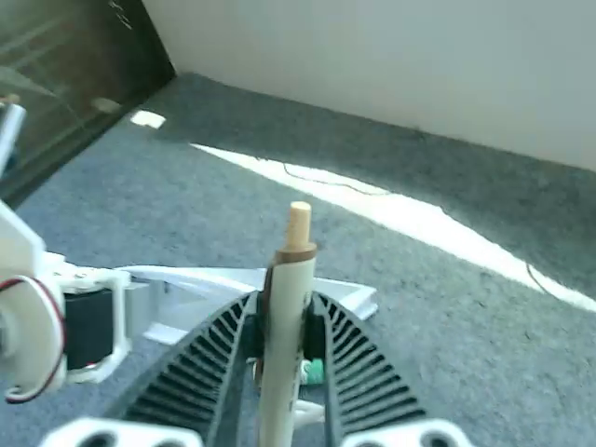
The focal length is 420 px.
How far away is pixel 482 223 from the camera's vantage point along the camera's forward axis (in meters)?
0.441

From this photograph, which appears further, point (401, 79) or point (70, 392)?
point (401, 79)

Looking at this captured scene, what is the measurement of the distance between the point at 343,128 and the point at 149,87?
0.398 metres

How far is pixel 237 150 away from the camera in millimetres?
599

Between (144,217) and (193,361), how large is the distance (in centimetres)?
49.0

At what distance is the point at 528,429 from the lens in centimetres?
31.1

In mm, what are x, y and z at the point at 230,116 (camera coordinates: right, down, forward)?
(-121, -167, 653)

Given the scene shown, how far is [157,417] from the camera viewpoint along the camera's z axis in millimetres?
79

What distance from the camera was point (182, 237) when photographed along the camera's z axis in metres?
0.509

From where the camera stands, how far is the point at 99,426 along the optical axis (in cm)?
7.1

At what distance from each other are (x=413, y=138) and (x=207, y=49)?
369mm

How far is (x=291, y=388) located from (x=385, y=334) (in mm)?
268

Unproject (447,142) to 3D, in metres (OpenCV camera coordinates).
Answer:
(0.174, -0.102, 0.526)

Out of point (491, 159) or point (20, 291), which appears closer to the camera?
point (20, 291)

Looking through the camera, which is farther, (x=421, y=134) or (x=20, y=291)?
(x=421, y=134)

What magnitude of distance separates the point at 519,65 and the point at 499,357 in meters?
0.284

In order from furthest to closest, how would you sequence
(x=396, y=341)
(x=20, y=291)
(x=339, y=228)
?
(x=339, y=228) > (x=396, y=341) > (x=20, y=291)

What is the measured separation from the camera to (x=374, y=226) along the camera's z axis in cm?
46.4

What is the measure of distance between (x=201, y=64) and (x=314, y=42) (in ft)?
0.843

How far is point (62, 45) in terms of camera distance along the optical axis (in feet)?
2.084

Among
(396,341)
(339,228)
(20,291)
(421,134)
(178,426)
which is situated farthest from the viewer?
(421,134)

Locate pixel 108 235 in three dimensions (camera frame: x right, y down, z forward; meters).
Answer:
(-0.255, 0.014, 0.537)

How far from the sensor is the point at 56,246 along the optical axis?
0.541 meters
